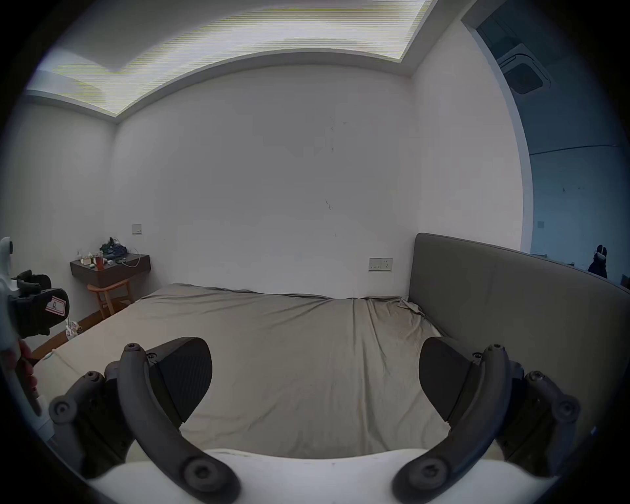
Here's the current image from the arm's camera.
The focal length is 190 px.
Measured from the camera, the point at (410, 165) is 114.0 cm away.
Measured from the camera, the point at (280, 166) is 116.0 cm away.
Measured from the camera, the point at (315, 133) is 111.3 cm away.
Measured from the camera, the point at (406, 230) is 122.8 cm away.
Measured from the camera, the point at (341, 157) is 114.4 cm away.
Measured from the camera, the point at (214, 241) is 125.8 cm away.
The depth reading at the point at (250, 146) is 113.0 cm.
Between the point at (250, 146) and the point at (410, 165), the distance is 114.5 cm.
